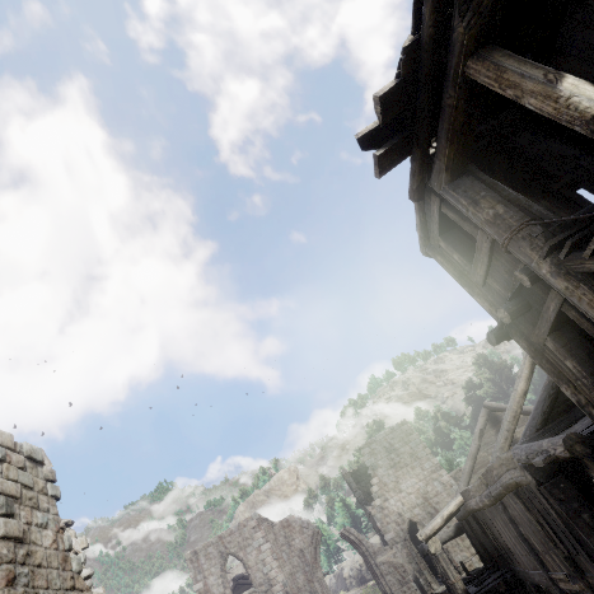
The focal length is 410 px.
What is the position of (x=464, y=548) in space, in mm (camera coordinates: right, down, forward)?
(10448, 16023, 26003)

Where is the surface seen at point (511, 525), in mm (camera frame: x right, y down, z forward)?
(6444, 7015, 12702)

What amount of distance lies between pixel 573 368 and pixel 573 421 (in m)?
3.52

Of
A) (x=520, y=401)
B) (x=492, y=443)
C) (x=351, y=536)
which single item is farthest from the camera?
(x=351, y=536)

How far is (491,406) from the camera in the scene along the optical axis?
908 inches

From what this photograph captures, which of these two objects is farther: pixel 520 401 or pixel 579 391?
pixel 520 401

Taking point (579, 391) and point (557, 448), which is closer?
point (579, 391)

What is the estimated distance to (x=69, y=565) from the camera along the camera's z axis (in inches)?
331

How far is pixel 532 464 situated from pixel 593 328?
13.9ft

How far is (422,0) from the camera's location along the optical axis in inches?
232

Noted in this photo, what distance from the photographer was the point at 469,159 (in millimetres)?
8127

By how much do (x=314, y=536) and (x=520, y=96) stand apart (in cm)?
2906

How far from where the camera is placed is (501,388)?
61.6 m

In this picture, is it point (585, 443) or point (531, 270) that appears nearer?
point (531, 270)

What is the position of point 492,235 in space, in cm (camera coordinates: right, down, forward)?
(315, -96, 714)

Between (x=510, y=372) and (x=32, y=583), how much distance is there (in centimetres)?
6386

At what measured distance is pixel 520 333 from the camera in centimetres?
815

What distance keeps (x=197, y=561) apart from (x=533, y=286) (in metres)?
29.6

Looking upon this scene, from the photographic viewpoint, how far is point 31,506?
815cm

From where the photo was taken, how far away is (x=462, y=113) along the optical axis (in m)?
6.54

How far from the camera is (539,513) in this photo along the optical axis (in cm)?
1043

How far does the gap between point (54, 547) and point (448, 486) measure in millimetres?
26433

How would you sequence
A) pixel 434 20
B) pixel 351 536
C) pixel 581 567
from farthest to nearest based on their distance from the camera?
pixel 351 536 > pixel 581 567 > pixel 434 20
